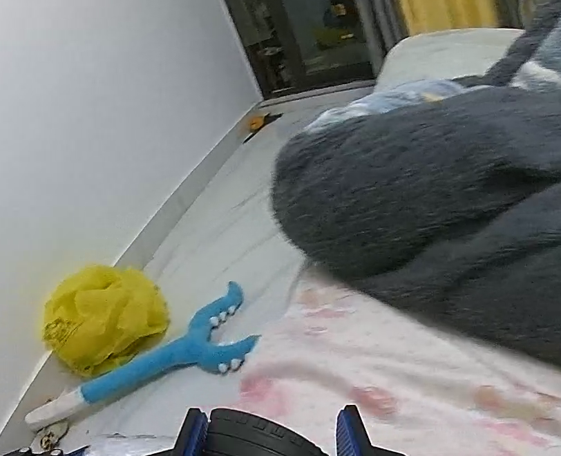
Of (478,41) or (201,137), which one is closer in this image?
(478,41)

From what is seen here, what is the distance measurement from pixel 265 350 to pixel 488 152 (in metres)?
0.200

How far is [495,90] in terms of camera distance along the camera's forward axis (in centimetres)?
29.7

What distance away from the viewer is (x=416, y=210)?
0.248 meters

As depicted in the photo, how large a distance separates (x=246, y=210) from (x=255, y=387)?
1.200 m

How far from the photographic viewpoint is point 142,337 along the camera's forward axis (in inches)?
41.05

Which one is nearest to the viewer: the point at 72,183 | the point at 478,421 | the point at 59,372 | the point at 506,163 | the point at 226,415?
the point at 226,415

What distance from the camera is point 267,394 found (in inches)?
10.37

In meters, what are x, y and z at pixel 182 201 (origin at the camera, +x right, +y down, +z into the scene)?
(-0.377, -0.109, 1.615)

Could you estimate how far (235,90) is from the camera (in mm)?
2110

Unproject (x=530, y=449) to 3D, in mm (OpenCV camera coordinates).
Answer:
(130, 106, 167)

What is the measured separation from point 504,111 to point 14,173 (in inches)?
43.50

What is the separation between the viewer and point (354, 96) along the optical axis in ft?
6.717

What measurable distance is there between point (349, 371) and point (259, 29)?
91.00 inches

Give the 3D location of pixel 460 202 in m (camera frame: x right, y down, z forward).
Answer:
(0.106, -0.018, 0.237)

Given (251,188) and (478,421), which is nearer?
(478,421)

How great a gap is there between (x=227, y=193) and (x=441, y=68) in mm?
1052

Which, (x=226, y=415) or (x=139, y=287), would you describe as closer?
(x=226, y=415)

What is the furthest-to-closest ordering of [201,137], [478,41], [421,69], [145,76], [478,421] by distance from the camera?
[201,137], [145,76], [478,41], [421,69], [478,421]

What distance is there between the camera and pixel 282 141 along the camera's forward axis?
1.927 m

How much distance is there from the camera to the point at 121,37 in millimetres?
1371

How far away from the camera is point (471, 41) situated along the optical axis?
2.903ft
